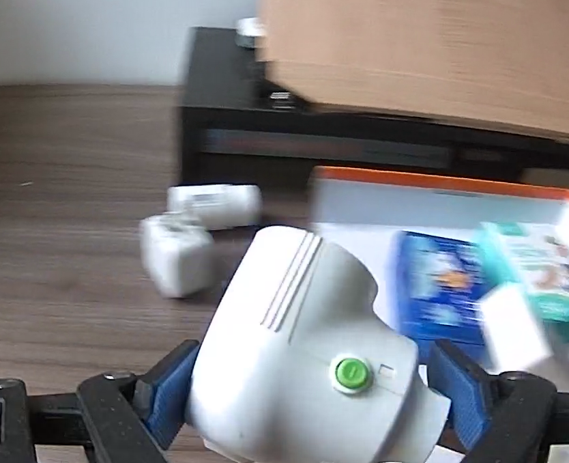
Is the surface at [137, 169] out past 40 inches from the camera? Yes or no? no
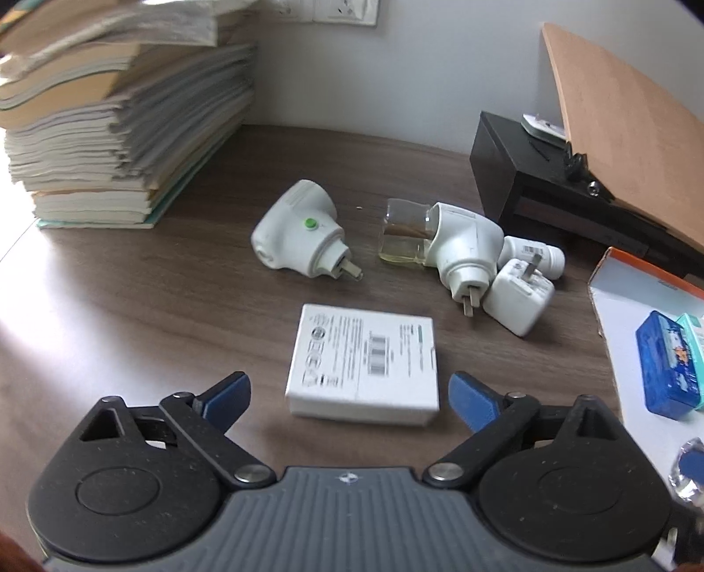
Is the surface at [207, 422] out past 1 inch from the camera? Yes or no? yes
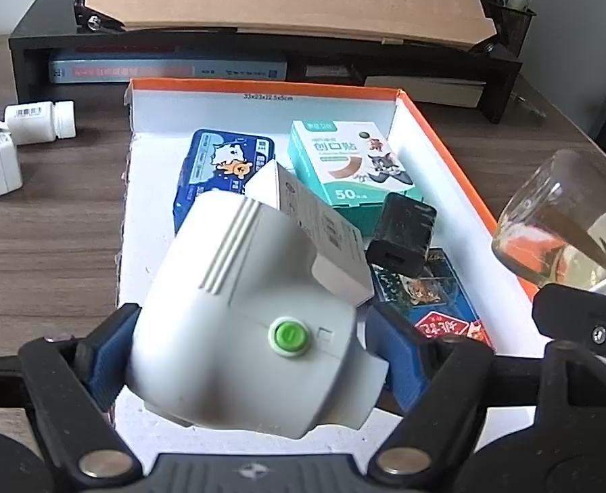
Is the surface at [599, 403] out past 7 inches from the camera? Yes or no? no
